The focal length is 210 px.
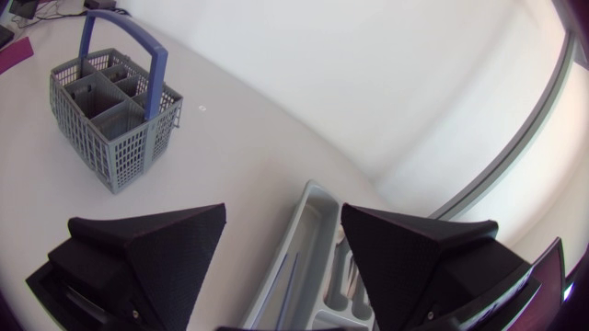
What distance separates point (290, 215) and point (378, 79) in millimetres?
508

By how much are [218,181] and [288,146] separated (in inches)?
10.23

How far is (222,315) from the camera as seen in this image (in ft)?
0.680

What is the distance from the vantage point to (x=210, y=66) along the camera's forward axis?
26.15 inches

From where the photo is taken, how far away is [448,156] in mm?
654

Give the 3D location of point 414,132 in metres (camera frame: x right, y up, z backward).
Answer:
(0.466, 0.080, -0.655)

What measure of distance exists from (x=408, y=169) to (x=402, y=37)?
49.9 centimetres

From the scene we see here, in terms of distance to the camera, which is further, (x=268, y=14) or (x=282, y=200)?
(x=268, y=14)

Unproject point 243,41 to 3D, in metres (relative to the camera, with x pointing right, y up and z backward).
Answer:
(-0.148, 0.392, -0.641)

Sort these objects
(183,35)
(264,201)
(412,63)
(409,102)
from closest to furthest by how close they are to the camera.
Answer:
(264,201), (412,63), (409,102), (183,35)

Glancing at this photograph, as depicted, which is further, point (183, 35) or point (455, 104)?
point (183, 35)

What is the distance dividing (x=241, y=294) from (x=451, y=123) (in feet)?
2.698

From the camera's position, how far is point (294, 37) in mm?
600

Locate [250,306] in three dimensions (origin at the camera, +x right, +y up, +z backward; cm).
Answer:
(-4.4, -19.0, -20.9)

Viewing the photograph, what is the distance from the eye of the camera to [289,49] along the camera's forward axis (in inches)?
24.54

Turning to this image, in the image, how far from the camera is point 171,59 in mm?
561

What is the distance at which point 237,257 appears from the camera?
28.6 cm

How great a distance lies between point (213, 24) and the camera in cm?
62.2

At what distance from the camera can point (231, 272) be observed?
0.862 ft

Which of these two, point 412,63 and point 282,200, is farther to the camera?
point 412,63

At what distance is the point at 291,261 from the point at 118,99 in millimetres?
380

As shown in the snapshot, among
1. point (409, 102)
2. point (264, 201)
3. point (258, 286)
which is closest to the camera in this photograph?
point (258, 286)

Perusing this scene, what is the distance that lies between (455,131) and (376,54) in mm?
424
